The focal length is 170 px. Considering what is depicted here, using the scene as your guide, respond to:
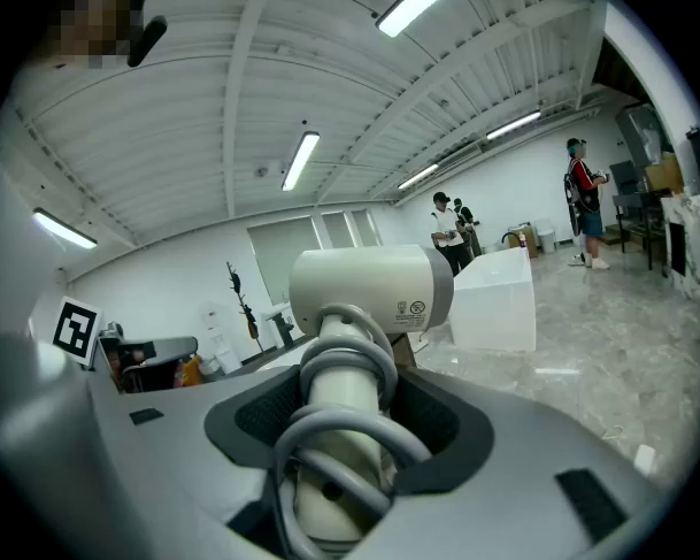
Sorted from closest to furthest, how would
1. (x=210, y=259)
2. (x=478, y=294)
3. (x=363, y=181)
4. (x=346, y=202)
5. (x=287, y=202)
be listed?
(x=478, y=294) → (x=210, y=259) → (x=287, y=202) → (x=363, y=181) → (x=346, y=202)

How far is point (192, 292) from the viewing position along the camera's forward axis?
2333 millimetres

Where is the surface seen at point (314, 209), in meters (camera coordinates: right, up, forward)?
(-0.852, 1.676, 3.922)

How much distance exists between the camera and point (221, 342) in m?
2.34

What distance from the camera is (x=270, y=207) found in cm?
311.0

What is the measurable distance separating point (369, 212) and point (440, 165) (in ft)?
7.50

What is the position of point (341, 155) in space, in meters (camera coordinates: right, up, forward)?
(-0.136, 2.105, 2.561)

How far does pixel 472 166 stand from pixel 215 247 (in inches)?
231.97

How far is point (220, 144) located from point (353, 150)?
1.91 meters

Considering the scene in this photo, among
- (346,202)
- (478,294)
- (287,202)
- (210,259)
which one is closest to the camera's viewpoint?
(478,294)

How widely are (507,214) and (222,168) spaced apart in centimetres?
541.3

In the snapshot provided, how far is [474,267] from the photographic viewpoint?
70.08 inches

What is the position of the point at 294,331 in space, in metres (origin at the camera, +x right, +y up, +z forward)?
(-0.962, -0.905, 2.889)

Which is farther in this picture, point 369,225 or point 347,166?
point 369,225

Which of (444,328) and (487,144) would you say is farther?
(487,144)

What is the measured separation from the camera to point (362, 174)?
11.337 ft

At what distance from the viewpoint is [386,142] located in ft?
8.21

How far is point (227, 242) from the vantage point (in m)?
2.77

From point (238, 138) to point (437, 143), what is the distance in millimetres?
3507

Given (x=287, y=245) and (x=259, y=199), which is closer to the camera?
(x=259, y=199)

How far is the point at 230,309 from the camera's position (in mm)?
2676

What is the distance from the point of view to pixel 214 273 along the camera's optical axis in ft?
8.50

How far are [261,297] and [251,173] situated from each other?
6.974ft
